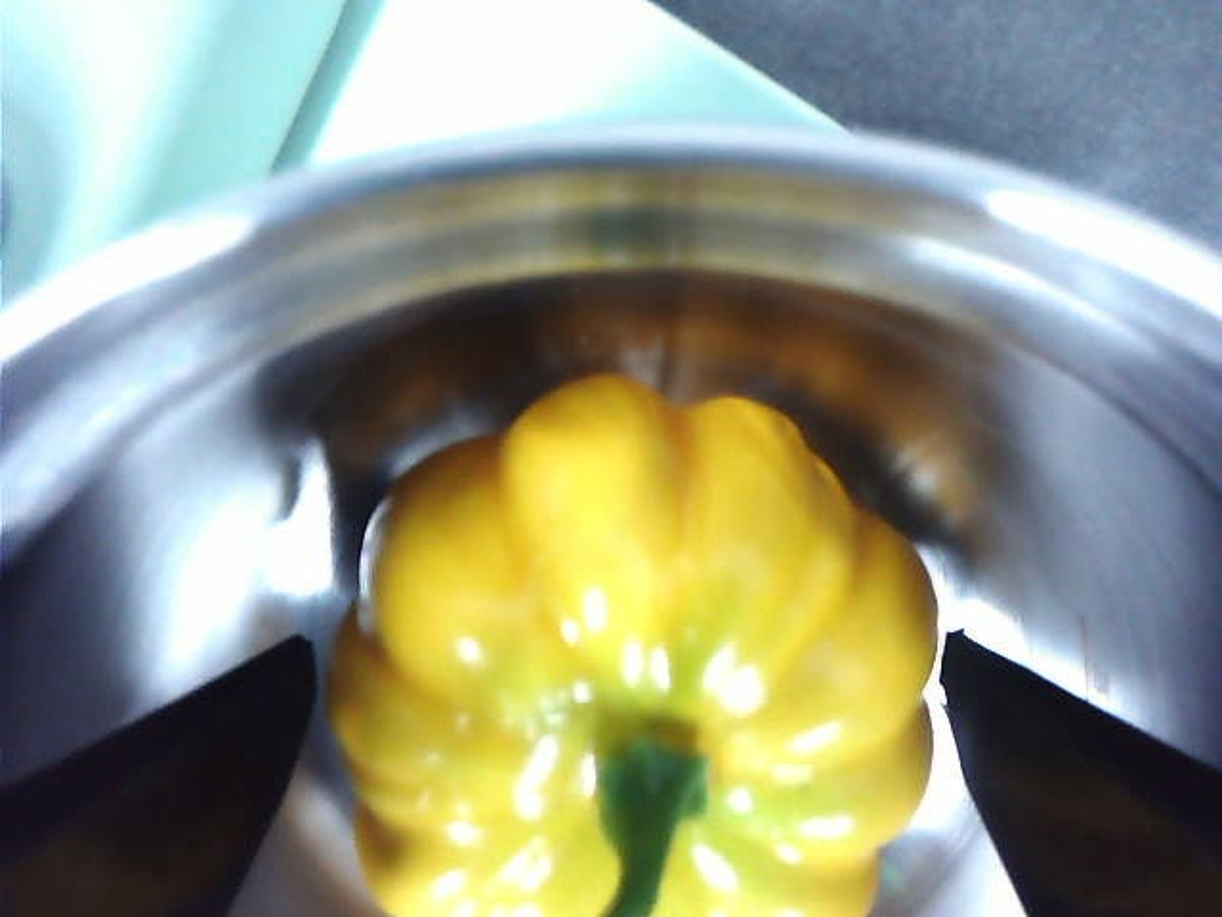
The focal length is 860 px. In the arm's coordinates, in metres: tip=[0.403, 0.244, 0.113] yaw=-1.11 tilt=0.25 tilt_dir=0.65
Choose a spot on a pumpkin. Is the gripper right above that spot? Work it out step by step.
Pumpkin: at (638, 738)
Where the gripper would land: (633, 662)
Offset right in the image ≈ 0.001 m
Offset up in the image ≈ 0.002 m
Image right, in the arm's axes = (cos(yaw), sin(yaw)) = (cos(-1.11), sin(-1.11)) = (0.445, -0.896)
Image up, in the arm's axes = (-sin(yaw), cos(yaw)) = (0.896, 0.445)
Move = offset right * image right + offset up * image up = 0.001 * (0.445, -0.896) + 0.002 * (0.896, 0.445) = (0.002, 0.000) m
Goal = tip + move = (0.403, 0.244) + (0.002, 0.000) = (0.405, 0.244) m
Distance to move = sqrt(0.002^2 + 0.000^2) = 0.002 m
Lined up (within 0.02 m)? 0.002 < 0.02, so yes
